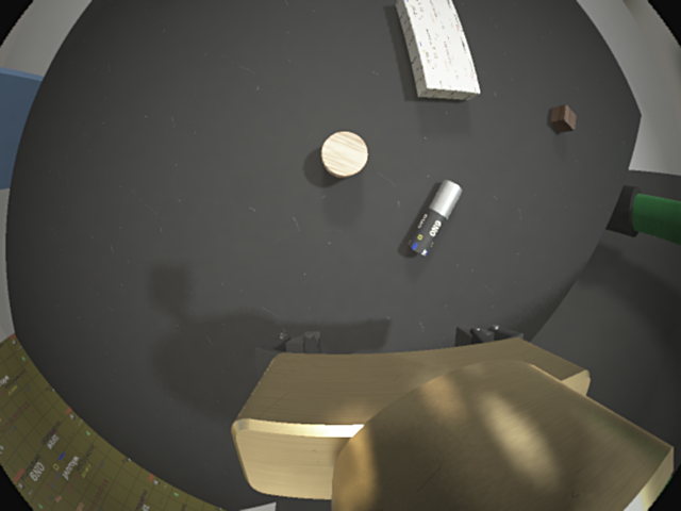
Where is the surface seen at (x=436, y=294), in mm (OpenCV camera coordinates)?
(93, 38, 226)

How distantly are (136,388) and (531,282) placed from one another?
566 mm

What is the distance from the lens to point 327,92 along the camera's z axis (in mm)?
174

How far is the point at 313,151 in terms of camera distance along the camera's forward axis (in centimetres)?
18.7

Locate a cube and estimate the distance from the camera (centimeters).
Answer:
(563, 118), 16.1 centimeters

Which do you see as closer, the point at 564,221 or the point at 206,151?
the point at 206,151

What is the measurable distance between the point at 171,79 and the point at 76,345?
446mm

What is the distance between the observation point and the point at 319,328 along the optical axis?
229mm

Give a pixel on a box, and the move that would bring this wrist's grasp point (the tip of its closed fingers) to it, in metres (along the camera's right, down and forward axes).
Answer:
(437, 49), offset (0.047, -0.232, -0.009)

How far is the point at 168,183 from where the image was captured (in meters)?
0.185

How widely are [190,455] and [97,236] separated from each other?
1.361 ft

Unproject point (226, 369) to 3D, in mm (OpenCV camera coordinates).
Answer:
(-130, 130, 240)

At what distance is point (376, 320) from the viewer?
230 mm

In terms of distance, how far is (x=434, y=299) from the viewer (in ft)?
0.746

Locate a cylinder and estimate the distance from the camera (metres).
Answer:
(344, 154), 0.166 metres

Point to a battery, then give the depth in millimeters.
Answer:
(435, 217), 188 millimeters

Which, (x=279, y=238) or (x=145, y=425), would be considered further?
(x=145, y=425)

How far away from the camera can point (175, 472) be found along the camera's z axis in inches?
13.09

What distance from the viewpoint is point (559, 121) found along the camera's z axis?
170 mm

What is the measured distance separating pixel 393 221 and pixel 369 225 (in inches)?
0.80

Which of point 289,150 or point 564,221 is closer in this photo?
point 289,150
